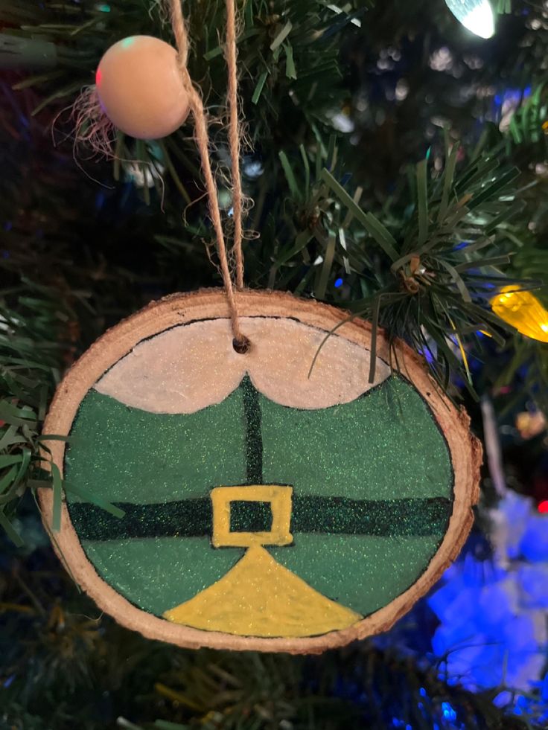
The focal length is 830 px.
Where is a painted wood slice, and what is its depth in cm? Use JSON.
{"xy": [257, 475], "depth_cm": 15.8}
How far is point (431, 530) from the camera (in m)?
0.160
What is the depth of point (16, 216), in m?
0.189
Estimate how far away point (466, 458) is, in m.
0.159
